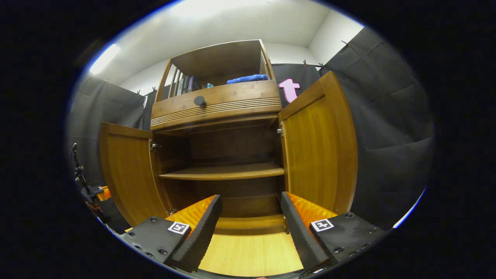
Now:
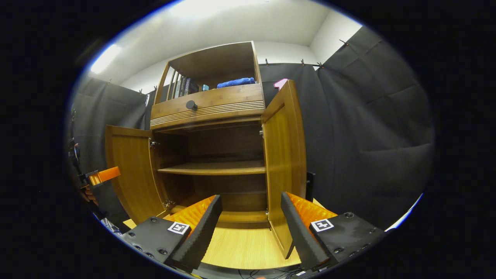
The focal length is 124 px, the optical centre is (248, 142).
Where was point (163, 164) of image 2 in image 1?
[165, 168]
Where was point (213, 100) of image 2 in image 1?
[224, 96]
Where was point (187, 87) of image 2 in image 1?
[190, 85]
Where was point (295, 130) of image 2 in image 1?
[345, 120]
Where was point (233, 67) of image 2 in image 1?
[237, 66]
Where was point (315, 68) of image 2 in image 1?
[317, 68]
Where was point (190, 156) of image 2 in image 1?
[194, 160]
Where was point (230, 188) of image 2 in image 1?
[238, 192]
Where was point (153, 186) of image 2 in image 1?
[155, 193]
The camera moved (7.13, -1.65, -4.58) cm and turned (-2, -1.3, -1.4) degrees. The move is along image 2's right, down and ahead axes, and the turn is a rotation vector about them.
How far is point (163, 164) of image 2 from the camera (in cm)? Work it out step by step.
Match in image 1: (165, 168)
Lens distortion: too large to triangulate
Depth ≈ 59.2 cm
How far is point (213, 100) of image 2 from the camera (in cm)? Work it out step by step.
Match in image 1: (224, 96)
Lens distortion: too large to triangulate
Depth ≈ 48.6 cm
